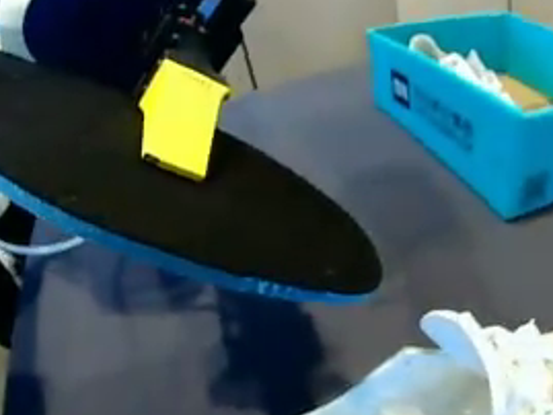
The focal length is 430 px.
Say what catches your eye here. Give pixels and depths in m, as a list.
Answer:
- insole (87, 165): 0.109 m

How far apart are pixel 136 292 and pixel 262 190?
40.3 centimetres

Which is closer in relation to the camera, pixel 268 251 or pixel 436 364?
pixel 268 251

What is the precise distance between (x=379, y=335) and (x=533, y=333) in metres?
0.162

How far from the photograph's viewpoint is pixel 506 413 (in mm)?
184

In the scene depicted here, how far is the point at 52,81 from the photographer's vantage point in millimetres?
137

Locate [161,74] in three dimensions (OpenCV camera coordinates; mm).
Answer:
(-41, -48, 145)

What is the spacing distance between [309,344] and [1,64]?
34.6 cm

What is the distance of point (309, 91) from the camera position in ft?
2.787

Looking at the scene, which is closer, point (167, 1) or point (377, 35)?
point (167, 1)

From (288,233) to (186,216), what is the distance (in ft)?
0.124

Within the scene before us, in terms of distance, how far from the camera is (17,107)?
0.369 feet

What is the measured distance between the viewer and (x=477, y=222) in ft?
1.535

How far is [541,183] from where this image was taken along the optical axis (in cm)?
43.6

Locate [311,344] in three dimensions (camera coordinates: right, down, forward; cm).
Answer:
(3.2, 12.8, 39.1)

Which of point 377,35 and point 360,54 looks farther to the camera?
point 360,54

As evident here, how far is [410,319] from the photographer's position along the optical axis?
1.269 feet

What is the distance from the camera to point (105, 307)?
499 millimetres
